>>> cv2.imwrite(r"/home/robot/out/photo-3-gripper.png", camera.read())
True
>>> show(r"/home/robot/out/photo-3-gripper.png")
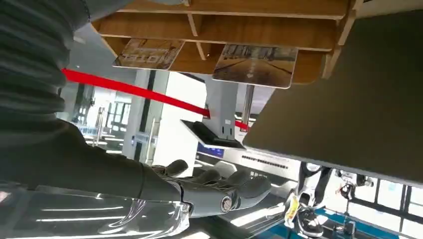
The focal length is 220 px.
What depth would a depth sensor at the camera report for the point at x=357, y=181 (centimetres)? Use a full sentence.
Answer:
In this image, the depth of the point at x=357, y=181 is roughly 362 cm.
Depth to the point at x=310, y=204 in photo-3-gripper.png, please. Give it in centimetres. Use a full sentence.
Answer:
Measured from the camera, the point at x=310, y=204 in photo-3-gripper.png is 170 cm away.
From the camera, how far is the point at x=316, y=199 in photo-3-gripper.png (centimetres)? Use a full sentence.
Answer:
Along the camera's viewing axis, the point at x=316, y=199 in photo-3-gripper.png is 176 cm out.
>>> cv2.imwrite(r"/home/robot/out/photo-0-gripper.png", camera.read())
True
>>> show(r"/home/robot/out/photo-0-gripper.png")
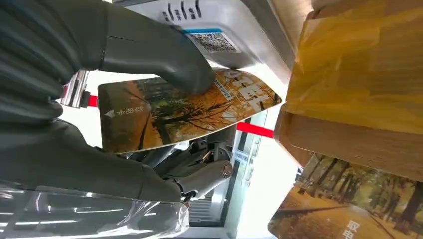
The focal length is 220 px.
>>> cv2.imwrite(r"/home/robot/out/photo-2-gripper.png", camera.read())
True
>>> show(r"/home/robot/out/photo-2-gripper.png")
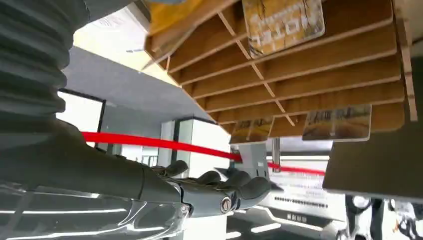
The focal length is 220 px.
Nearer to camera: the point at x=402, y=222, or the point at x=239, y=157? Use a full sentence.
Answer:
Of the two, the point at x=402, y=222 and the point at x=239, y=157, the one nearest the camera is the point at x=239, y=157.
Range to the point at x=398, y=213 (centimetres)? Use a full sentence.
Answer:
The point at x=398, y=213 sits 335 cm from the camera.
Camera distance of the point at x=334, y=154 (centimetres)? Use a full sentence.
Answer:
Looking through the camera, the point at x=334, y=154 is about 25 cm away.
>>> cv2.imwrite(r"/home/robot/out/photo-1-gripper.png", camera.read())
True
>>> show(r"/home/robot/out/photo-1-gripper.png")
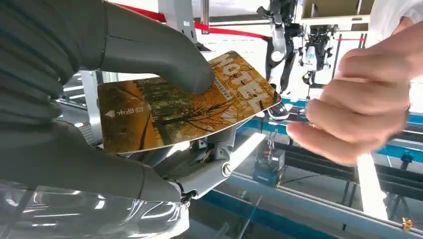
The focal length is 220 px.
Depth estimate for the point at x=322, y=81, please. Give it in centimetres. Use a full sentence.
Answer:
The z-distance from the camera to the point at x=322, y=81 is 700 cm.
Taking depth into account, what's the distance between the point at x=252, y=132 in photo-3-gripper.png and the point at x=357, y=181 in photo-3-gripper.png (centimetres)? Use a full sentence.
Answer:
The point at x=252, y=132 in photo-3-gripper.png and the point at x=357, y=181 in photo-3-gripper.png sit about 431 cm from each other.
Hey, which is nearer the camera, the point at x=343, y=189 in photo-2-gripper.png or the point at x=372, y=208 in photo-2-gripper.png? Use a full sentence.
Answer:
Depth-wise, of the point at x=343, y=189 in photo-2-gripper.png and the point at x=372, y=208 in photo-2-gripper.png, the nearer is the point at x=343, y=189 in photo-2-gripper.png.
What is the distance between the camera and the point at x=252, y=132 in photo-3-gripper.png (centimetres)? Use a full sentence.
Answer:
From where the picture was taken, the point at x=252, y=132 in photo-3-gripper.png is about 21 cm away.
